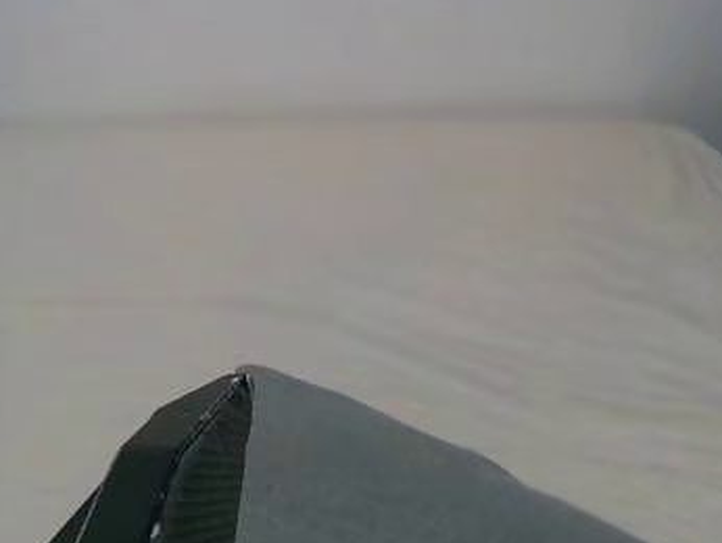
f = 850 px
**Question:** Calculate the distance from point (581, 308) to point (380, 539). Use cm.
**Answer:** 43.2

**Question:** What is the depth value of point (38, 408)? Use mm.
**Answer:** 602

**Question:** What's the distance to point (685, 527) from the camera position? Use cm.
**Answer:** 57.8

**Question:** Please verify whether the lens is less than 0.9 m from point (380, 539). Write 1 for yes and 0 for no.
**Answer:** 1

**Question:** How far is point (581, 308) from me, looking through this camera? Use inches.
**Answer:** 30.8

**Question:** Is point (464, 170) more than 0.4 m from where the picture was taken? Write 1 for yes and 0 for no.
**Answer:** 1

